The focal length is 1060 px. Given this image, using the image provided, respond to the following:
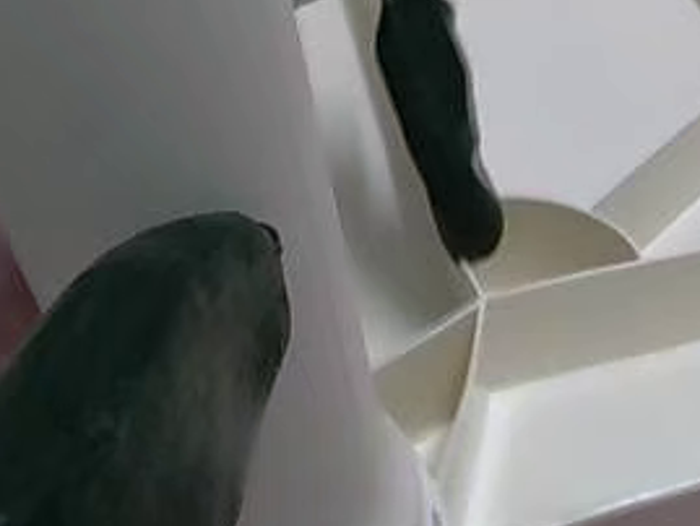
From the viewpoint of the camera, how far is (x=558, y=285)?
0.597ft

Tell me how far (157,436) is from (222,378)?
0.012 metres

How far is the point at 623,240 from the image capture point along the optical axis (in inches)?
7.94

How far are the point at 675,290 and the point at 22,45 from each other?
0.126 m

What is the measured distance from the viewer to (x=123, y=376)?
0.073 m

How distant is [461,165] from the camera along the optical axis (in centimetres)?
18.6

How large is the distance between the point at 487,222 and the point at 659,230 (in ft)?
0.158

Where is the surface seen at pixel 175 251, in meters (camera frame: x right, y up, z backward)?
(-0.014, 0.001, -0.090)

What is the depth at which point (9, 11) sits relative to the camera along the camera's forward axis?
9.7 centimetres

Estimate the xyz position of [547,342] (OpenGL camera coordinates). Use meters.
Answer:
(0.036, -0.014, -0.189)

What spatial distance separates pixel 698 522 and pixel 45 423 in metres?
0.128

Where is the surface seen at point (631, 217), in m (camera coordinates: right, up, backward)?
(0.057, 0.009, -0.208)

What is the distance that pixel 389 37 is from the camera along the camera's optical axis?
0.195 m

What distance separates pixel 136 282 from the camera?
0.276 feet

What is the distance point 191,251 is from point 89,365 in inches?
0.74

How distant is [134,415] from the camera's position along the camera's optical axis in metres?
0.073

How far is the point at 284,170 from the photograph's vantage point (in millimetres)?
113
